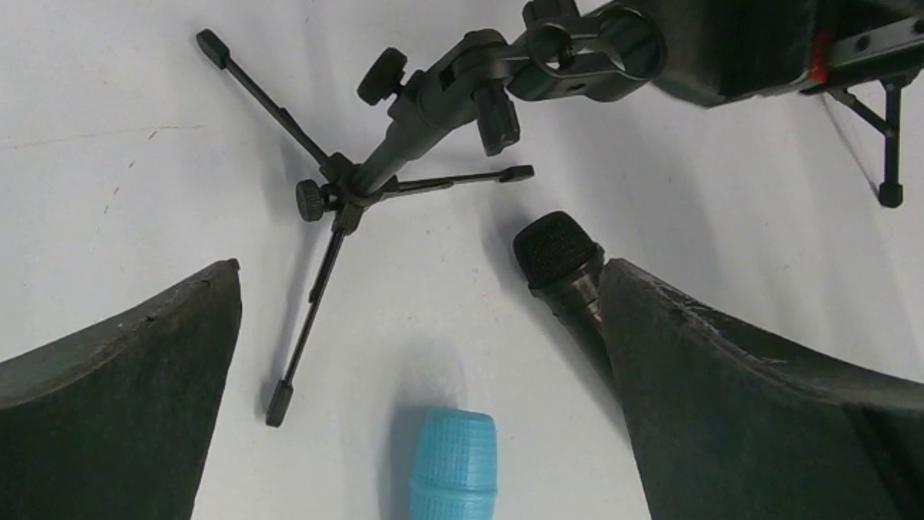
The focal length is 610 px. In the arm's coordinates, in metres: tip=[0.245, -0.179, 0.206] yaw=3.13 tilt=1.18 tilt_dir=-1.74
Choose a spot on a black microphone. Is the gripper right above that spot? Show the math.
Black microphone: pixel (561, 257)
Going straight down, the gripper lands at: (298, 331)
Error right in the picture ≈ 0.143 m
Error up in the picture ≈ 0.043 m
Picture right, in the arm's axes = (cos(yaw), sin(yaw)) = (cos(3.13), sin(3.13)) = (-1.000, 0.012)
Picture up, in the arm's axes = (-sin(yaw), cos(yaw)) = (-0.012, -1.000)
Move = error right * picture right + error up * picture up = 0.143 * (-1.000, 0.012) + 0.043 * (-0.012, -1.000) = (-0.144, -0.041) m
Goal = tip + move = (0.245, -0.179) + (-0.144, -0.041) = (0.101, -0.220) m
Distance to move = sqrt((-0.144)^2 + (-0.041)^2) = 0.150 m
Lined up (within 0.02 m)? 0.150 >= 0.02, so no
